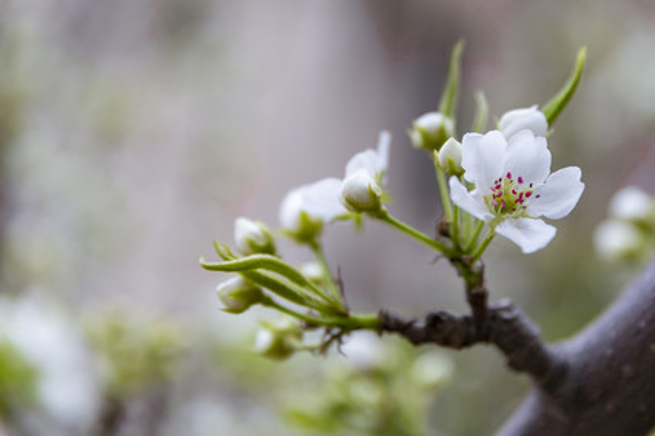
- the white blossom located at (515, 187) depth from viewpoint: 262 millimeters
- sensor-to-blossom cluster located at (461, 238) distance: 275 millimeters
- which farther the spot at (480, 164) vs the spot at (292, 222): The spot at (292, 222)
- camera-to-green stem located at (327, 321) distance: 270 millimeters
